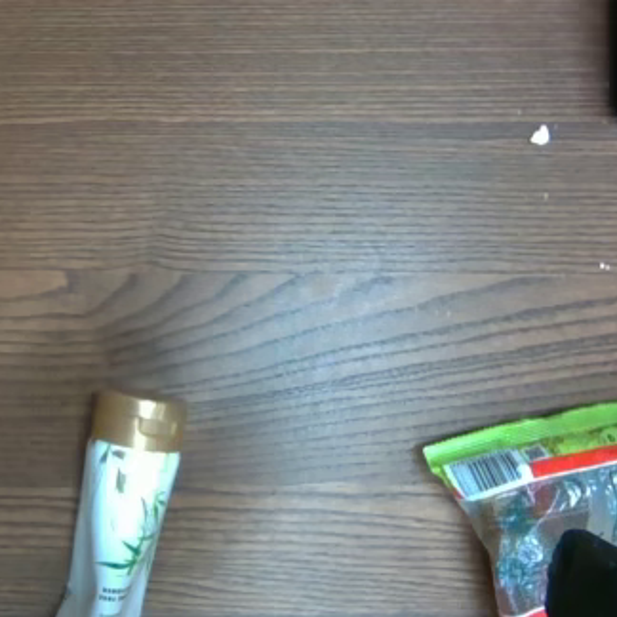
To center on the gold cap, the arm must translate left.
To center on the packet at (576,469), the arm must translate right.
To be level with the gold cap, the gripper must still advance eighteen centimetres.
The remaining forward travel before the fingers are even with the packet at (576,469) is twenty centimetres.
